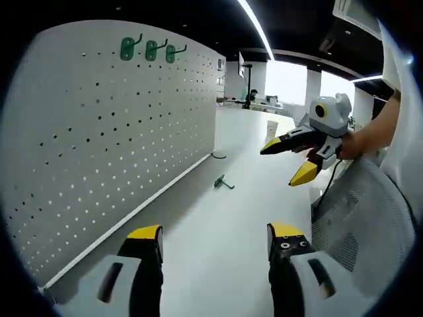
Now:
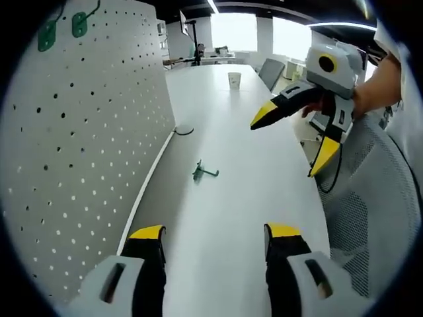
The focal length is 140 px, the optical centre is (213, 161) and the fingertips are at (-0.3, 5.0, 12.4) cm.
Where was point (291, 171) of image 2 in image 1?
[293, 200]
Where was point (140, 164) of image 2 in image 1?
[174, 166]
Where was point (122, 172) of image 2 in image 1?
[156, 166]
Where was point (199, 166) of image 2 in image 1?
[221, 178]
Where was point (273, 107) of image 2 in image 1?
[278, 141]
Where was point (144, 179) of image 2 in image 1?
[172, 179]
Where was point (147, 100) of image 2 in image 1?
[194, 124]
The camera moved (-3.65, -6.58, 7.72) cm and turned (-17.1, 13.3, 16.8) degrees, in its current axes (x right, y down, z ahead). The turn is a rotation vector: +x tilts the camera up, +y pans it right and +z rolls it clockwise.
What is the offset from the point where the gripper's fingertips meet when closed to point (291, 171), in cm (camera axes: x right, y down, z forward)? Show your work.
In image 1: (293, 200)
Lens distortion: too large to triangulate
Depth by eye ~ 26.4 cm
Right of the camera ~ 16.6 cm
Down from the camera ~ 2.1 cm
Offset = (right, down, depth) - fingertips = (16.6, 2.1, 26.4) - (-0.3, 5.0, 12.4) = (16.9, -2.9, 14.0) cm
Would closing now pinch that exact spot? no
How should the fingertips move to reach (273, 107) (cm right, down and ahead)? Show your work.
In image 1: (278, 141)
Lens distortion: large, but it has little effect on this depth
With the camera's turn undone = (278, 141) rotated by (17.1, -13.3, -16.8) degrees = (232, 84)
Disparity in x = 232 - 273 = -41 px
Pixels from centre = 232 - 213 = 19 px
Depth = (focal length * move right - pixels from centre * move ahead) / disparity = (140 * (-3.65) - 19 * 7.72) / (-41) = (-511 - 146.68) / (-41) = -657.68 / (-41) = 16.0 cm
Right of the camera ~ 7.8 cm
Down from the camera ~ -7.0 cm
Offset = (right, down, depth) - fingertips = (7.8, -7.0, 16.0) - (-0.3, 5.0, 12.4) = (8.1, -12.0, 3.6) cm
Would closing now pinch that exact spot? no
